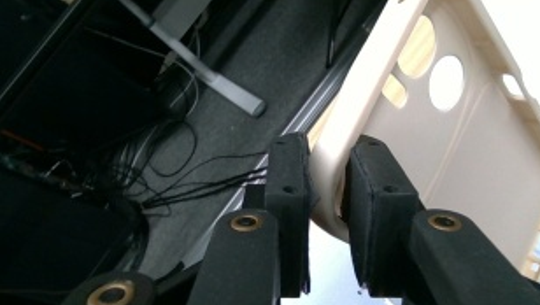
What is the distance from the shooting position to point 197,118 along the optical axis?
1.69 meters

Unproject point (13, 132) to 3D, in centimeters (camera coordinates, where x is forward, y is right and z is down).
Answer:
(158.9, -101.2, -7.8)

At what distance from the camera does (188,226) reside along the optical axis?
4.664ft

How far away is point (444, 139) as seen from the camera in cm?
16.1

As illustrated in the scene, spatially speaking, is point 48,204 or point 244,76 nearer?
point 48,204

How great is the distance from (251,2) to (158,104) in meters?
0.68

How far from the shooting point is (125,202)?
1.59 m

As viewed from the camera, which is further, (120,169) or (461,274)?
(120,169)

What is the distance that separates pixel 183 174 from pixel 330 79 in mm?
701

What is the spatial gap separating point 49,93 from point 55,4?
14.54 inches

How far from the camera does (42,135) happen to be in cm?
163.1

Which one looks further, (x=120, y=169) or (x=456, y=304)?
(x=120, y=169)

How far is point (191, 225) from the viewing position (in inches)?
55.65

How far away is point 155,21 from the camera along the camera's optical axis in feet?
4.83

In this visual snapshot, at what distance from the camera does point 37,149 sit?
1.65 metres

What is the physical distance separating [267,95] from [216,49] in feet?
1.65

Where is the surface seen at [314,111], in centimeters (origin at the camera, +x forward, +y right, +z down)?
(132.3, 15.8, -14.2)

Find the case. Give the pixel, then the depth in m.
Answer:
(458, 132), 0.165 m
